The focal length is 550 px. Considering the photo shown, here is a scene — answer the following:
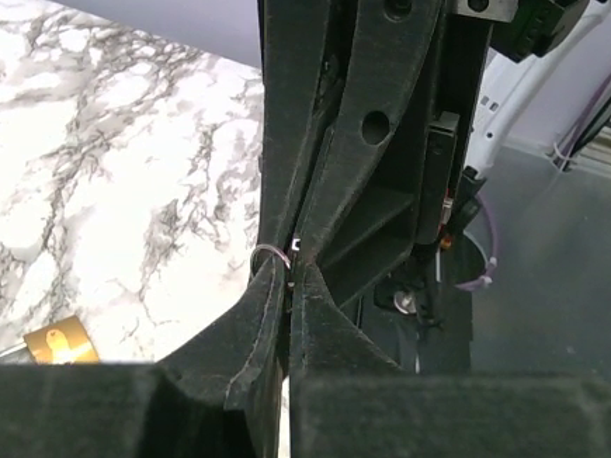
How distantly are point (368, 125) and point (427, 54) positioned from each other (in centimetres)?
2.5

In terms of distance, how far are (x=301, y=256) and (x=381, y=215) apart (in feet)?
0.126

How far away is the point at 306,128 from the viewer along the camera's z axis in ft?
0.516

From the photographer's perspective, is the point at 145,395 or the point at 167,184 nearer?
the point at 145,395

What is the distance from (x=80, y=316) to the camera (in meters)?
0.505

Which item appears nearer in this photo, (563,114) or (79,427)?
(79,427)

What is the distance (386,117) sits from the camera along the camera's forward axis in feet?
0.500

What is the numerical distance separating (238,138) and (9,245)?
0.977 ft

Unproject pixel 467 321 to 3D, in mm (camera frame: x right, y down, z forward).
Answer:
(179, 102, 611)

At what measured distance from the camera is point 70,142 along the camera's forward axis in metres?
0.634

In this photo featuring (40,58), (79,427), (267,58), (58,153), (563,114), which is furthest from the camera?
(563,114)

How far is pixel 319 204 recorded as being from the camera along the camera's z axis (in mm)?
156

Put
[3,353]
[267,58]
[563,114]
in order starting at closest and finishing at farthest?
[267,58] → [3,353] → [563,114]

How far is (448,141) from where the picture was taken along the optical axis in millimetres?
177

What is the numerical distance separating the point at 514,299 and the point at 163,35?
0.634m

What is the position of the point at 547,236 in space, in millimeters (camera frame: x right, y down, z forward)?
(328, 10, 738)

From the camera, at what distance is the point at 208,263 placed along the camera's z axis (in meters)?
0.577

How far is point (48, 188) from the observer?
1.917 feet

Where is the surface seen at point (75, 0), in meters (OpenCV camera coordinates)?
(-0.351, -0.347, 0.824)

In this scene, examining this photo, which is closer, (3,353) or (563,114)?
(3,353)

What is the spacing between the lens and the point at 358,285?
0.188 metres

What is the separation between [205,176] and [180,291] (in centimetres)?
16.4

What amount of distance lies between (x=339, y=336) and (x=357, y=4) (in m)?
0.102
